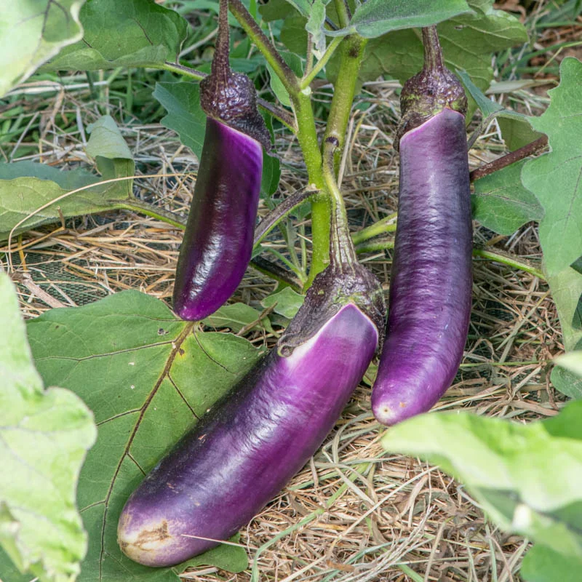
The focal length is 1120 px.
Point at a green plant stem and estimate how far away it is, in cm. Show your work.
Position in the image: (314, 183)
Edges: (303, 92), (323, 269)
Apparent span = sqrt((323 - 303)**2 + (269 - 92)**2) = 178 px
Physical span ~ 11.3 cm
Depth = focal length * physical span / apparent span = 1120 * 11.3 / 178 = 71.1 cm
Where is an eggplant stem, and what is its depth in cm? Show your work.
Position in the image: (337, 213)
Edges: (327, 139), (343, 271)
Apparent span = sqrt((343 - 327)**2 + (271 - 139)**2) = 133 px
Physical span ~ 7.9 cm
Depth = focal length * physical span / apparent span = 1120 * 7.9 / 133 = 66.5 cm
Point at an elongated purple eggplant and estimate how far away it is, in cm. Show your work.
Position in the image: (427, 248)
Edges: (415, 414), (433, 27)
Apparent span = sqrt((433 - 415)**2 + (414 - 27)**2) = 387 px
Physical span ~ 22.7 cm
Depth = focal length * physical span / apparent span = 1120 * 22.7 / 387 = 65.7 cm
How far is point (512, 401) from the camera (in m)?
0.74
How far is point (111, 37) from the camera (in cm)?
71.5
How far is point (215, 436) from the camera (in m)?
0.65
